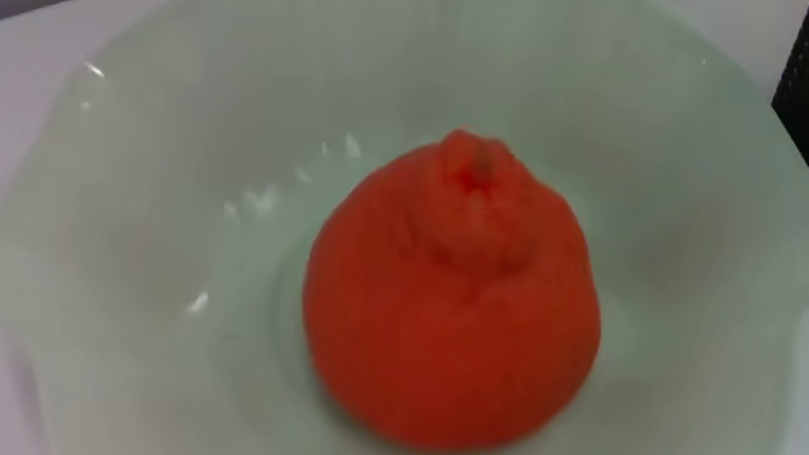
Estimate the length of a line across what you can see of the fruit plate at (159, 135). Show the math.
Physical span ≈ 21.4 cm
Edge pixels: (25, 159), (793, 385)
Apparent span = √((793 - 25)² + (385 - 159)²) = 801 px
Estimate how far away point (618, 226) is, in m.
0.328
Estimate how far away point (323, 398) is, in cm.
28.9
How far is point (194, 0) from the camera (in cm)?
30.7
